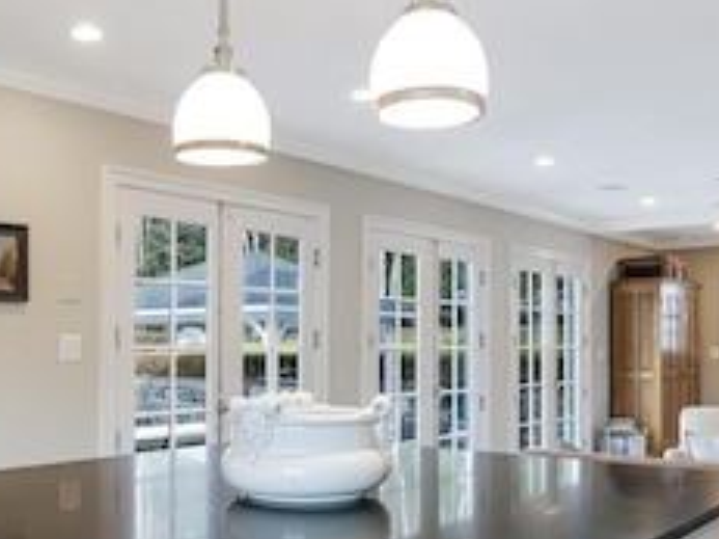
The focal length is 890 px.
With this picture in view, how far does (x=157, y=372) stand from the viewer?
432cm

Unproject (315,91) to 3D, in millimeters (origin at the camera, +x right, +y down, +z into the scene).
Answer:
(-220, -814, 4271)

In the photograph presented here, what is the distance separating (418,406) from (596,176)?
79.6 inches

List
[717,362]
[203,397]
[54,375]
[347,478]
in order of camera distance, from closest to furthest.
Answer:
[347,478] → [54,375] → [203,397] → [717,362]

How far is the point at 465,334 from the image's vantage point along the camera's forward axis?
22.2 feet

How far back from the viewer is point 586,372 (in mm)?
8430

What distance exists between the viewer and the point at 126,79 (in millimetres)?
4019

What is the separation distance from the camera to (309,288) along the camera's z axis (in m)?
5.26

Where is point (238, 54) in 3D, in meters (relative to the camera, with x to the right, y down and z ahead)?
(-0.51, -0.86, 3.69)

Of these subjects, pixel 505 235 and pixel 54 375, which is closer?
pixel 54 375

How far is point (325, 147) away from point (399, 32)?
11.5 ft

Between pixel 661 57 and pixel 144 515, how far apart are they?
10.0 ft

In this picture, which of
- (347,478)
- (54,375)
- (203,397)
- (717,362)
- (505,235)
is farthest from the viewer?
(717,362)

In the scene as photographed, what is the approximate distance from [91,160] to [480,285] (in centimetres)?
364

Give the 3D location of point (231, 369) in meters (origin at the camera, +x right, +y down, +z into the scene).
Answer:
(-0.70, 0.55, 4.70)

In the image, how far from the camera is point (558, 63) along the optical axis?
395 centimetres

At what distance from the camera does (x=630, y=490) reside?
210cm

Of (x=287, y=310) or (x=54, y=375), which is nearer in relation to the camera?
(x=54, y=375)

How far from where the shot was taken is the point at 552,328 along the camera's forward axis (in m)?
7.96

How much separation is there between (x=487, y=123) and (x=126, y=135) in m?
1.96

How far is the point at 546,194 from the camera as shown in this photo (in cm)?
712

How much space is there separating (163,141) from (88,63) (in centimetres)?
70
